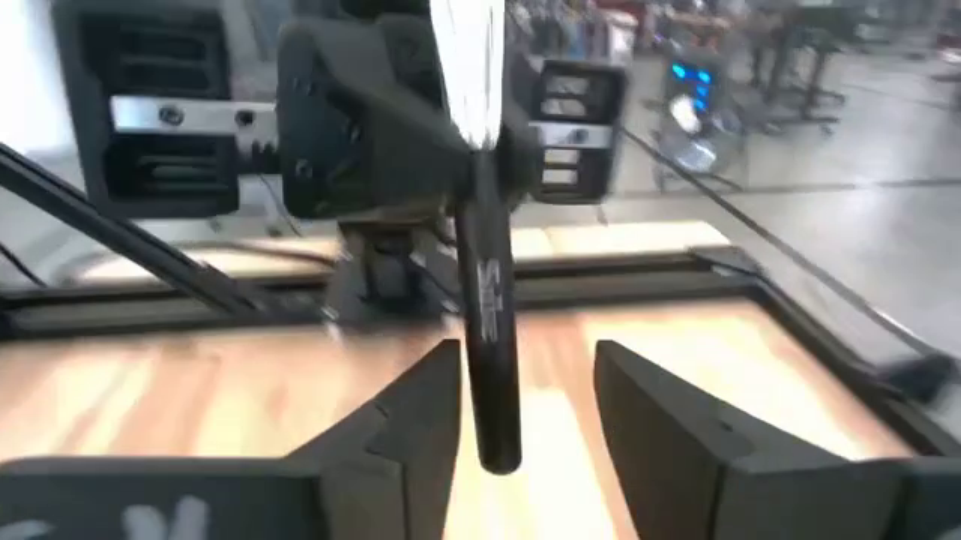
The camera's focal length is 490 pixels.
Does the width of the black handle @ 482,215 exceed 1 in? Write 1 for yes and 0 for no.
0
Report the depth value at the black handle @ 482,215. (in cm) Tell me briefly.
Along the camera's viewing axis, the black handle @ 482,215 is 10.2 cm out.
